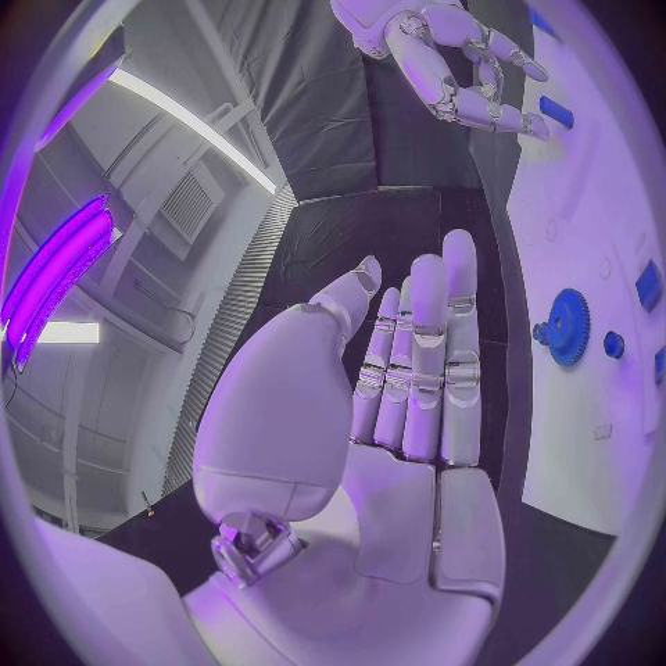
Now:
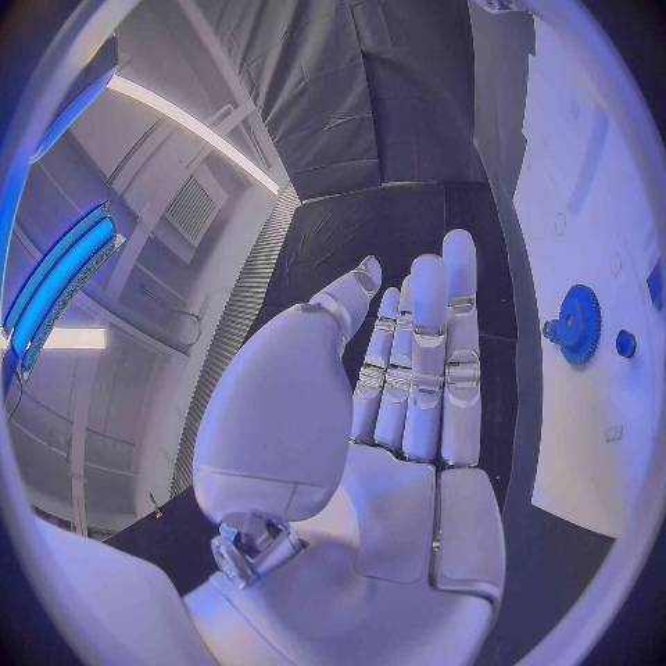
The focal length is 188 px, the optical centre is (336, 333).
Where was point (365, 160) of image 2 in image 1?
[363, 163]
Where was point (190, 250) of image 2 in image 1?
[186, 247]
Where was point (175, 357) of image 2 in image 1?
[168, 354]
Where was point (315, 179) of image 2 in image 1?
[312, 180]
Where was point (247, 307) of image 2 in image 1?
[240, 305]
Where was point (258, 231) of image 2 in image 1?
[254, 230]
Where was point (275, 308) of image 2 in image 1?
[271, 308]
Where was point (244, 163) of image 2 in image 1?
[242, 161]
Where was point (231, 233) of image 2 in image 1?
[226, 232]
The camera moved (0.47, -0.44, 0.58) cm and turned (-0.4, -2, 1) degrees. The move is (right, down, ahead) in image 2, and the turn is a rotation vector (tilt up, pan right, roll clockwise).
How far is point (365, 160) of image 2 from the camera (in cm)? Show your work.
Same point in image 1: (363, 163)
Lens distortion: too large to triangulate
Estimated depth ≈ 97.7 cm
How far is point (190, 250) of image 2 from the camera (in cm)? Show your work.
Same point in image 1: (186, 247)
Lens distortion: too large to triangulate
Estimated depth ≈ 138.2 cm
